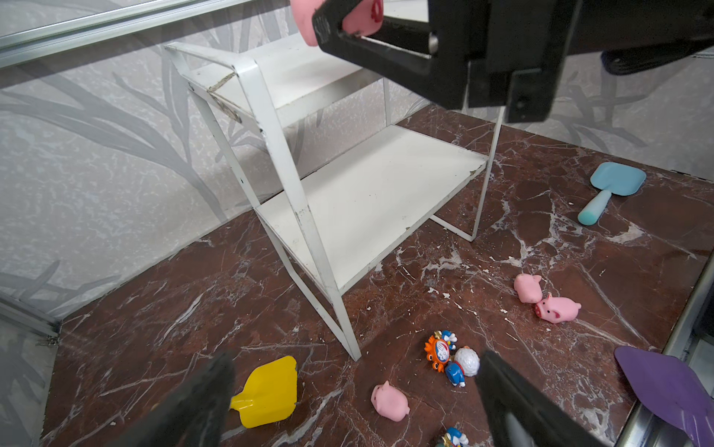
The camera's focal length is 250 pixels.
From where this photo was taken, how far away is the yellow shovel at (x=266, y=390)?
Around 350 millimeters
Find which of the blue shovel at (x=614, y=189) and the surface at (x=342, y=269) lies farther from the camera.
The blue shovel at (x=614, y=189)
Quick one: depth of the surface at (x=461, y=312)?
Around 385 millimeters
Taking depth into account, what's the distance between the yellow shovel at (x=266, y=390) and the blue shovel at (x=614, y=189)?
Around 694 millimeters
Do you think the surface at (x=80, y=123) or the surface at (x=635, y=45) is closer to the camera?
The surface at (x=635, y=45)
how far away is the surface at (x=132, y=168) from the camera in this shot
Around 510 millimeters
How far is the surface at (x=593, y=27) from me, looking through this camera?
Around 83 millimeters
